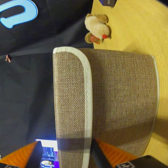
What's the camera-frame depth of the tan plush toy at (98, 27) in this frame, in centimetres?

roughly 32.0 cm

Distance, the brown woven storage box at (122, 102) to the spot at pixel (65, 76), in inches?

roughly 3.3 in

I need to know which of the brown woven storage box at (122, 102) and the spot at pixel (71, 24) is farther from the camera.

the spot at pixel (71, 24)

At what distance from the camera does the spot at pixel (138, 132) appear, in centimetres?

roughly 13.4 cm

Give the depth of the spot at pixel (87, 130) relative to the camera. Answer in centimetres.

roughly 11.6 cm

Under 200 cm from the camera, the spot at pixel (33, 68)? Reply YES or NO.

YES

